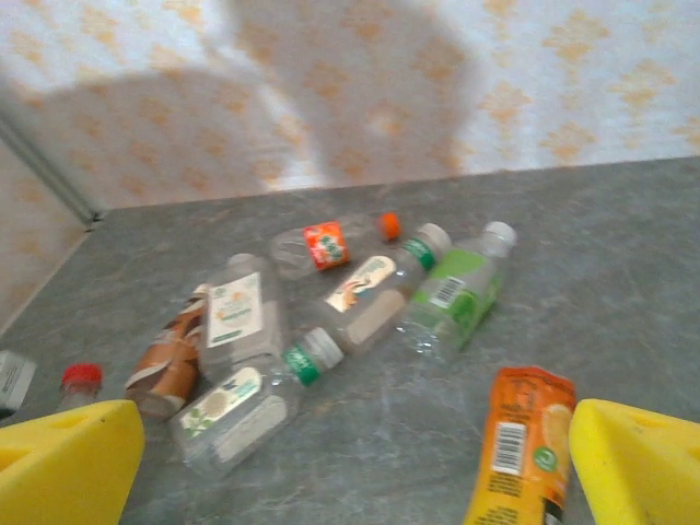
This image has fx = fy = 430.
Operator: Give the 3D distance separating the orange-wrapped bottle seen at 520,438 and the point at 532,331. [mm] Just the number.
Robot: 139
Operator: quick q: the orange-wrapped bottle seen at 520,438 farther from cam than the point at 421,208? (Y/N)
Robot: N
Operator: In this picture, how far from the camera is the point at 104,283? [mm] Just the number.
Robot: 652
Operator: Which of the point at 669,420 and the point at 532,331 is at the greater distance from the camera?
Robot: point at 532,331
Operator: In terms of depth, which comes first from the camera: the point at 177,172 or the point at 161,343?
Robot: point at 161,343
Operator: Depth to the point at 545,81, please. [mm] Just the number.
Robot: 478
